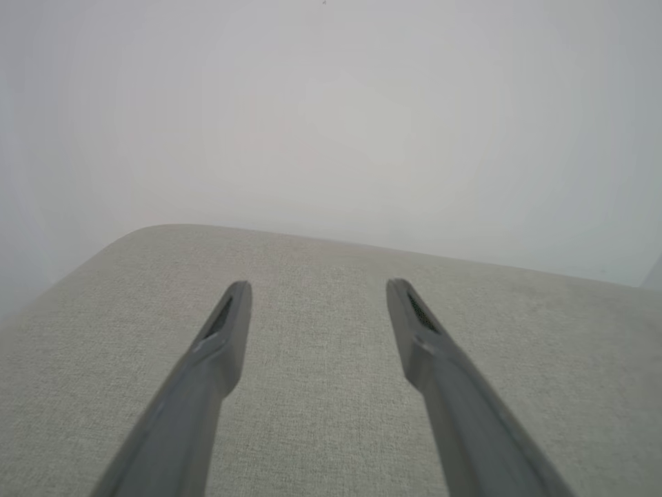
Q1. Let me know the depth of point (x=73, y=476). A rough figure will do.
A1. 0.20 m from the camera.

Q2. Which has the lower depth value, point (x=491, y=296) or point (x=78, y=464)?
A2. Point (x=78, y=464), it seems.

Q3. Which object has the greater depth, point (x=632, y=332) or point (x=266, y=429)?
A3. I think point (x=632, y=332).

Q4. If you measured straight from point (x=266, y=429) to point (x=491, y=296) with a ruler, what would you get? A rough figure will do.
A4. Somewhere around 0.27 m.

